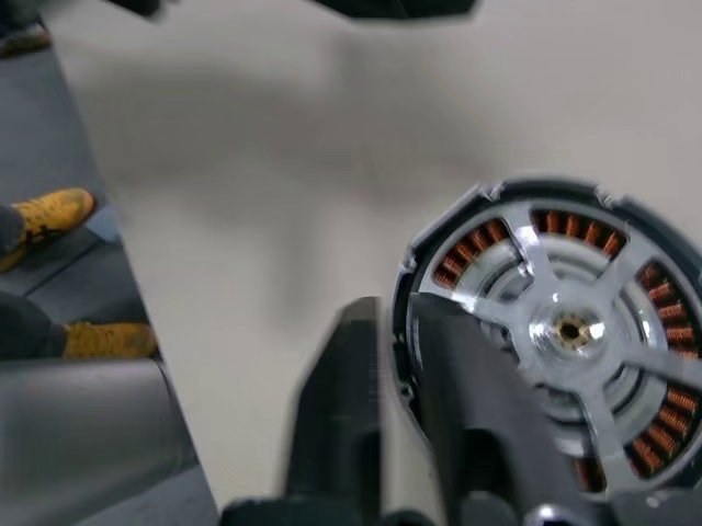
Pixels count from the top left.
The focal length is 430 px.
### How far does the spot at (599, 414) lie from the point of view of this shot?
about 9.3 cm

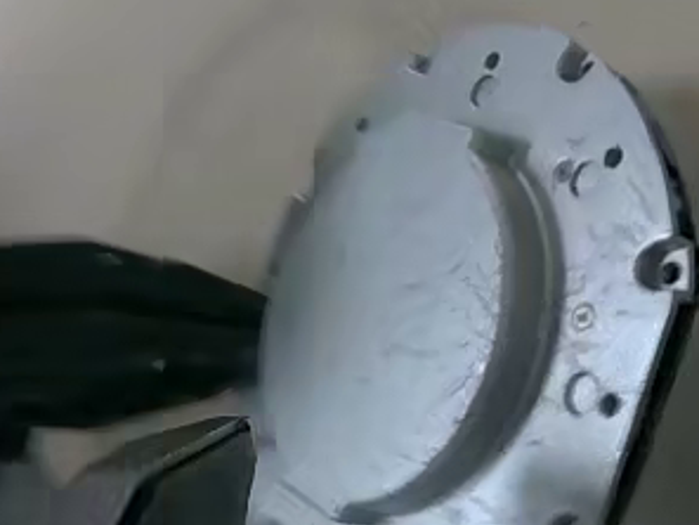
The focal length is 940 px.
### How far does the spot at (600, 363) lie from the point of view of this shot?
about 11.3 cm

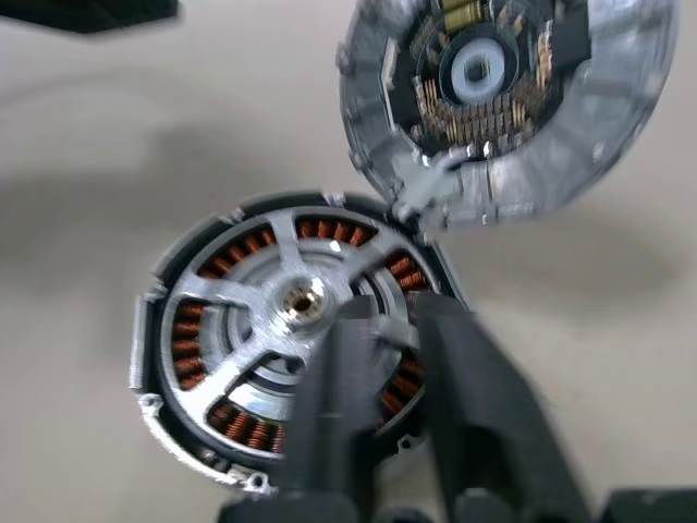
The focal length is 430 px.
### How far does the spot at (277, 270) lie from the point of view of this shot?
about 12.1 cm

